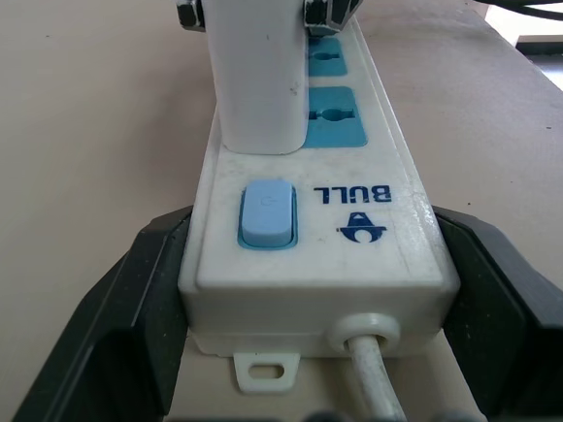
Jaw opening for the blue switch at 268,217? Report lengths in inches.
0.5 in.

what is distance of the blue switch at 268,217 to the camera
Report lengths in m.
0.085 m.

